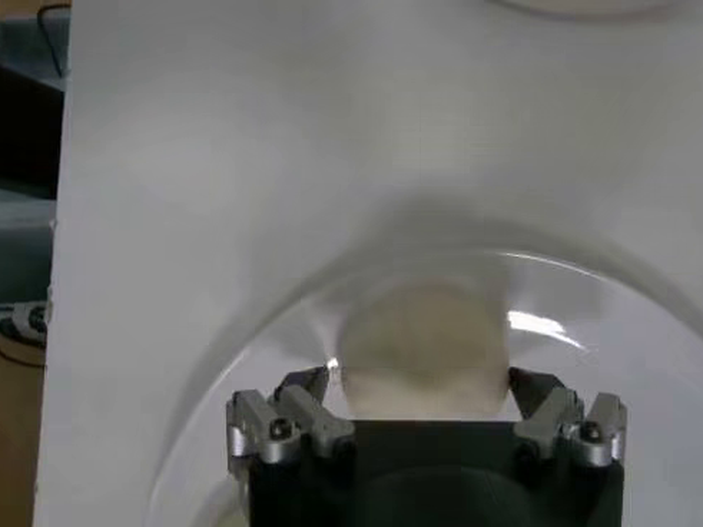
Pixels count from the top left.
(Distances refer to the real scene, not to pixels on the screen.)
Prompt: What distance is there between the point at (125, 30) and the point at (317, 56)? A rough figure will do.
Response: about 117 millimetres

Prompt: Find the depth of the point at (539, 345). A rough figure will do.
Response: about 235 millimetres

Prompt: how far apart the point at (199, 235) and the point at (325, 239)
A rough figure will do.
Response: about 71 millimetres

